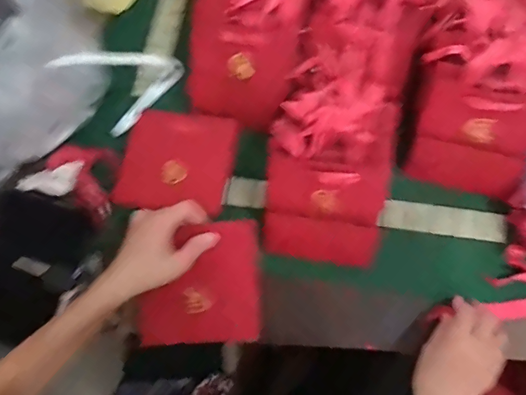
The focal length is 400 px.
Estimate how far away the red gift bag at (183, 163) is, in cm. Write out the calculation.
Edge pixels: (123, 157), (233, 169)
Real span ≈ 15.3 cm
Span in pixels = √((233 - 123)² + (169 - 157)²) = 111 px
Depth = focal length · real span / span in pixels = 400 · 15.3 / 111 = 55.1 cm
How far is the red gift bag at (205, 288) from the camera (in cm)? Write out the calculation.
Edge pixels: (201, 224), (201, 343)
Real span ≈ 14.2 cm
Span in pixels = 343 - 224 = 119 px
Depth = focal length · real span / span in pixels = 400 · 14.2 / 119 = 47.7 cm
